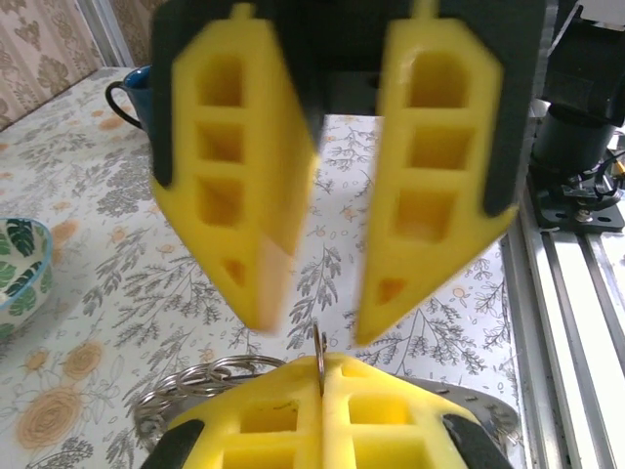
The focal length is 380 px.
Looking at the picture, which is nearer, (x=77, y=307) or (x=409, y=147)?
(x=409, y=147)

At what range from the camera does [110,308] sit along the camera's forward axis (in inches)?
12.73

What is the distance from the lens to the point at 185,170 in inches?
3.08

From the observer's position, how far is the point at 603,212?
35.2cm

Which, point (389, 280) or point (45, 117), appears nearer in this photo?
point (389, 280)

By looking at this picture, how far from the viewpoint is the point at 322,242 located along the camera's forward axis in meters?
0.36

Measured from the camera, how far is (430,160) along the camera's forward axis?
75 mm

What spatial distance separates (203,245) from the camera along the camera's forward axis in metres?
0.08

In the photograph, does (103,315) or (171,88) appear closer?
(171,88)

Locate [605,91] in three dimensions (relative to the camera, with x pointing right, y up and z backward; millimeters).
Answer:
(234, 116, -304)

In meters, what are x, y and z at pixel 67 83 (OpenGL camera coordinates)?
(-0.461, 0.282, -0.699)

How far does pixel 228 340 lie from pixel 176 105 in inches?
9.61

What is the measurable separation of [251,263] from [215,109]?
3.2 cm

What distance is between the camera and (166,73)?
7.7 cm

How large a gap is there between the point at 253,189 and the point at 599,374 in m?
0.29

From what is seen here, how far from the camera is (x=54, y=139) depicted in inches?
21.76

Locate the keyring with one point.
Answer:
(320, 345)

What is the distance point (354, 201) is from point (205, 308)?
0.603 ft
